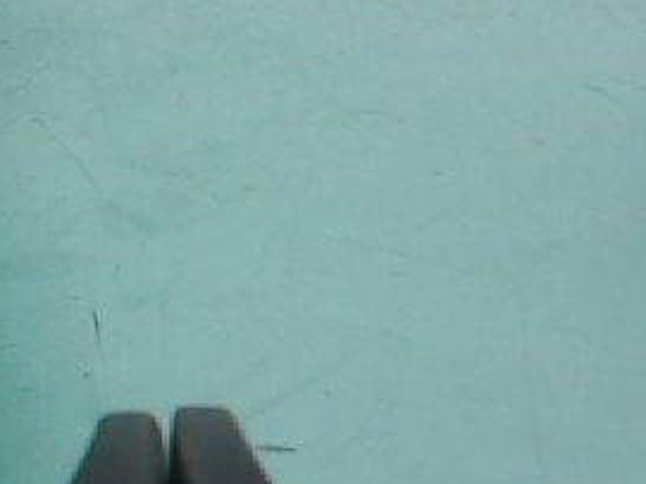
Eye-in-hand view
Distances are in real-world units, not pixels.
[request] Measure the spot at pixel (141, 258) to the spot at pixel (475, 294), straight line.
[reply] ~0.083 m
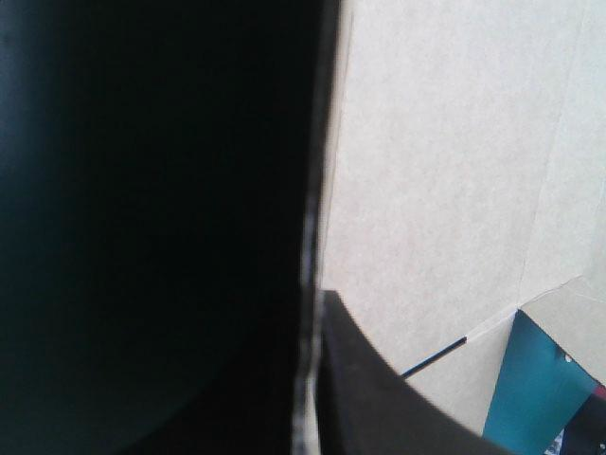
[request] Measure the spot at pixel (356, 361) to the spot at pixel (247, 379), straight line.
[reply] ~0.019 m
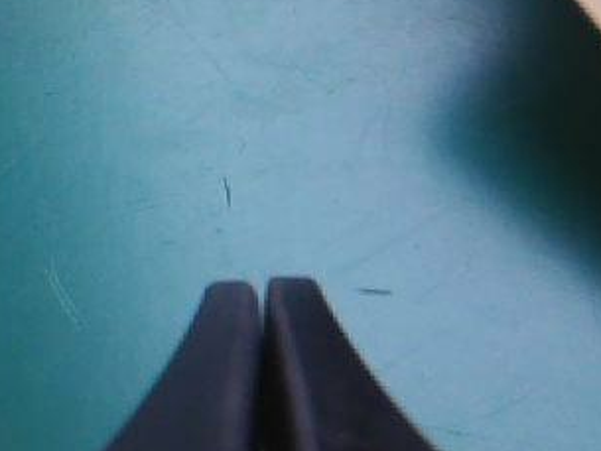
[request] Measure the spot at pixel (48, 231) to the spot at pixel (578, 125), straight line.
[reply] ~0.162 m
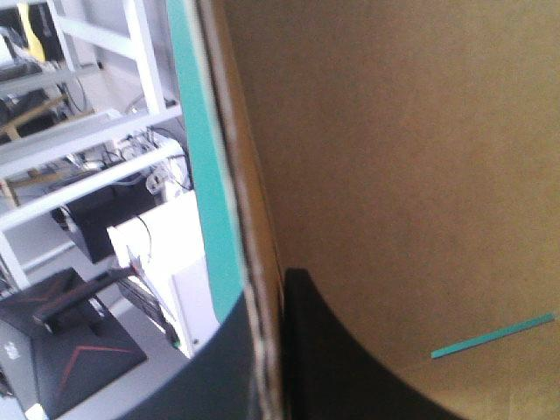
[request] Measure the spot at pixel (298, 329) to the spot at pixel (53, 352), straight line.
[reply] ~1.482 m
